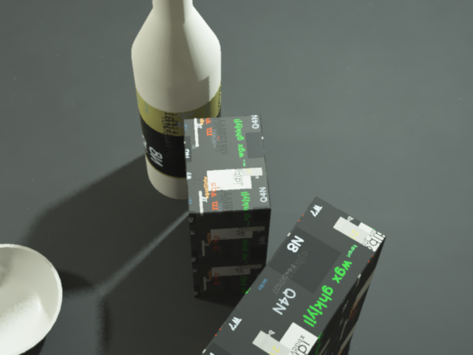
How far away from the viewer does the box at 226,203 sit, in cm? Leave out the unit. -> 69.3
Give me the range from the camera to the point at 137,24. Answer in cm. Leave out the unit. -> 100.5
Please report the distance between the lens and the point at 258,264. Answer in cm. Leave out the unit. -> 77.5
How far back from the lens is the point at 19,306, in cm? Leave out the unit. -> 81.6
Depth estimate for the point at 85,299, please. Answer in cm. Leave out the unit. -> 82.5
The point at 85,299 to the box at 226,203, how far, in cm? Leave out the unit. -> 21.1
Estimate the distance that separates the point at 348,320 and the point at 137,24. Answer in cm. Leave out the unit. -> 46.9
